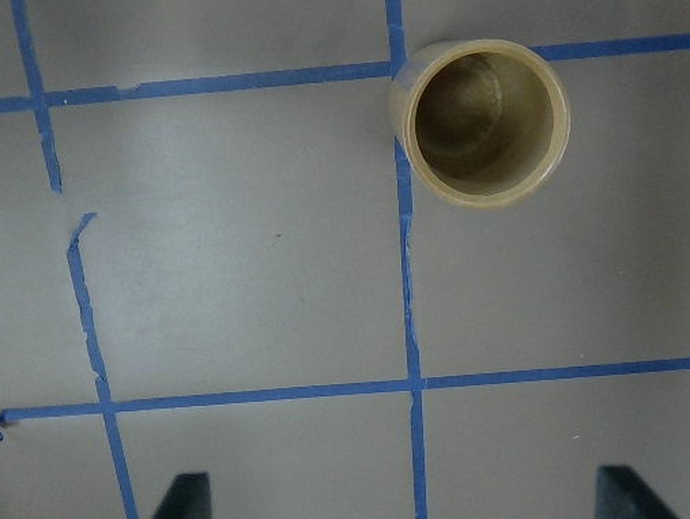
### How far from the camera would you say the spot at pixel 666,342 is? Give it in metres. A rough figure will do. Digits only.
0.48

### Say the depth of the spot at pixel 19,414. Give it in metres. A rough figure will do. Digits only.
0.51

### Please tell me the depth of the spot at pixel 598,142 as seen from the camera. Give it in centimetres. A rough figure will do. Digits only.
43

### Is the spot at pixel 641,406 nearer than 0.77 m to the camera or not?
yes

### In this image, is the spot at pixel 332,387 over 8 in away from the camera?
yes

